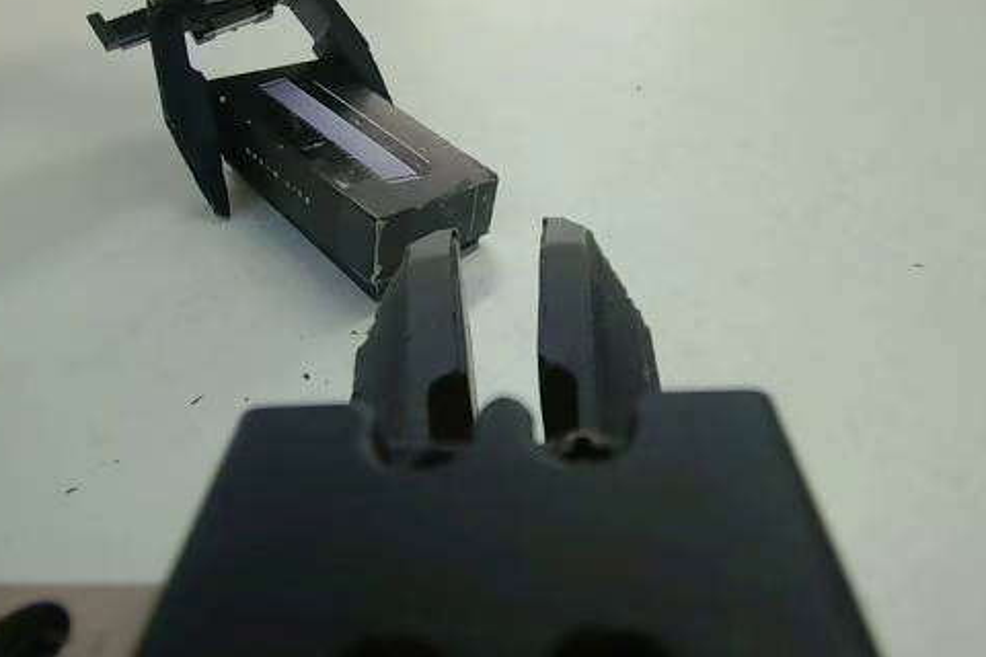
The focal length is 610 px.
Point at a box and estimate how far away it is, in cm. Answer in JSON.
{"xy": [348, 167], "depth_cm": 21.2}
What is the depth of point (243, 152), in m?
0.23
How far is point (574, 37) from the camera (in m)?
0.34
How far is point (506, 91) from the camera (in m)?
0.30
